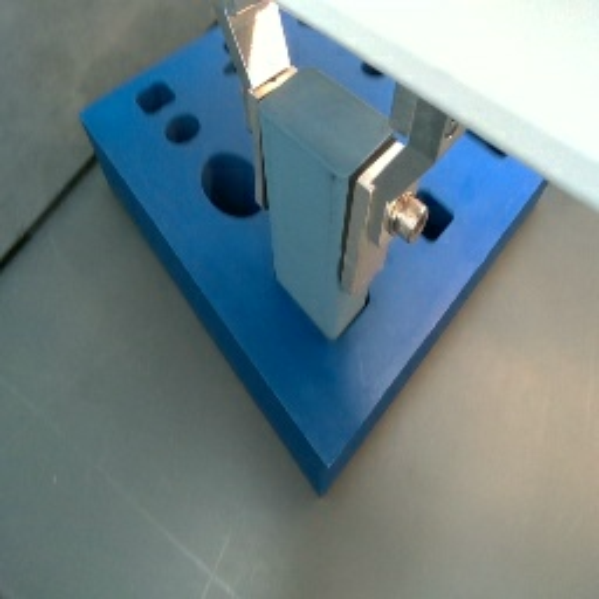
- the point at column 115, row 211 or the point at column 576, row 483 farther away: The point at column 115, row 211.
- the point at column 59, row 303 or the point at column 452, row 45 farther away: The point at column 59, row 303.
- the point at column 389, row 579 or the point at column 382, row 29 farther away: The point at column 389, row 579.
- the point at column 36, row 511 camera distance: 18.5 cm.
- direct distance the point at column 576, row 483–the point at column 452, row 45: 19.9 cm.
